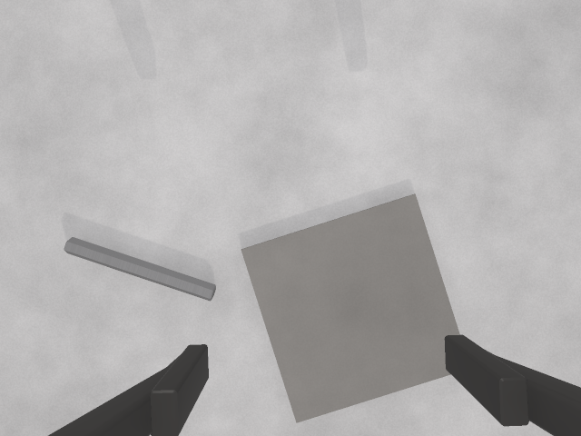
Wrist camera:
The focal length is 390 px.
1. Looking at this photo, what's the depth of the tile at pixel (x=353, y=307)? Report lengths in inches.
about 7.6 in
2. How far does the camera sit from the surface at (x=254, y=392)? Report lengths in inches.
about 7.7 in
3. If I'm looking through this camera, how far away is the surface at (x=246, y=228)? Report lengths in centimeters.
about 19.6 cm
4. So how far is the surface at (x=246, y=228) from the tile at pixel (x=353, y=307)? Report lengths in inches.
about 2.6 in
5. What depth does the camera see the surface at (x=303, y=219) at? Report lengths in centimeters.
about 19.6 cm
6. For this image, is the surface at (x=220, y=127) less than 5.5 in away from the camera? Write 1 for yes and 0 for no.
0
